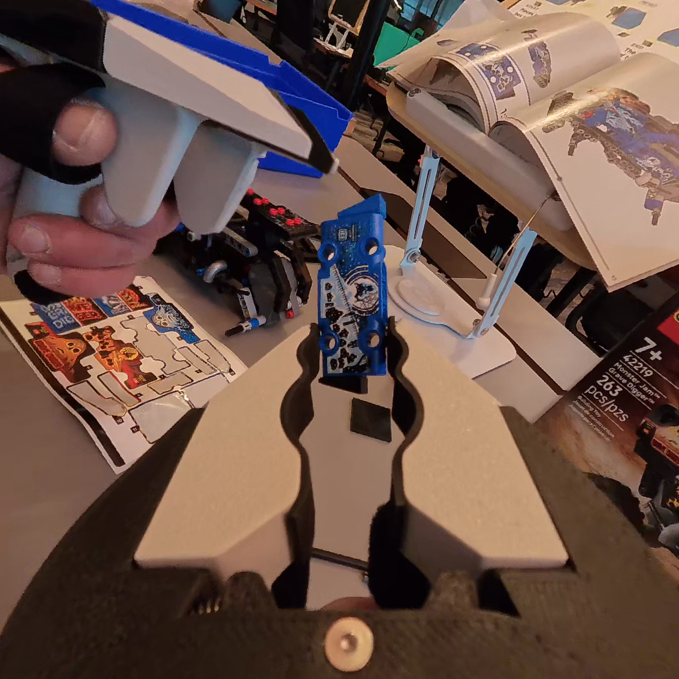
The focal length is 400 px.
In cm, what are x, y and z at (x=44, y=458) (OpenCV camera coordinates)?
(-14.5, 5.9, 20.2)

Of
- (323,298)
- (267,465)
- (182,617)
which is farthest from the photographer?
(323,298)

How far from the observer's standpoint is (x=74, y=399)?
0.755 ft

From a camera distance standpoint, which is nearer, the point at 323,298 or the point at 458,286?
the point at 323,298

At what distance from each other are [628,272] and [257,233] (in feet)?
0.822

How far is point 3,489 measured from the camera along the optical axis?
186 millimetres

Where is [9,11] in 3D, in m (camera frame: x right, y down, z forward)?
(-0.094, -0.093, 0.126)

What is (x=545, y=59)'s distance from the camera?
0.326 metres

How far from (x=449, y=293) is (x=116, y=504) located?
488 millimetres

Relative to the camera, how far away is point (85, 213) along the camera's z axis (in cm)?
17.9

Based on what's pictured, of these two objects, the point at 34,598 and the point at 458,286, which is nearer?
the point at 34,598

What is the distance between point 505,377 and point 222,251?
0.307 m

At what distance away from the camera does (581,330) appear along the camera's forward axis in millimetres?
1453

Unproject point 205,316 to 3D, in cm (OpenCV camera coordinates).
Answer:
(-10.5, -1.7, 32.5)

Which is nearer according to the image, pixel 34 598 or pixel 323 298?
pixel 34 598

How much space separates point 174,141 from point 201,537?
0.126m

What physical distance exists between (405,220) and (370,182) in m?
0.124

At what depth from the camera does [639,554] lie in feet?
0.196

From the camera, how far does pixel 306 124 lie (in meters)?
0.149

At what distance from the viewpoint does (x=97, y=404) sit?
0.760 ft

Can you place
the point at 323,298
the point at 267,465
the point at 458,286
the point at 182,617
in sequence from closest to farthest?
the point at 182,617, the point at 267,465, the point at 323,298, the point at 458,286

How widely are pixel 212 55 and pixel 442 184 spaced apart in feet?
8.486

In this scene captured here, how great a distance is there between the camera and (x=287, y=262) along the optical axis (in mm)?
316
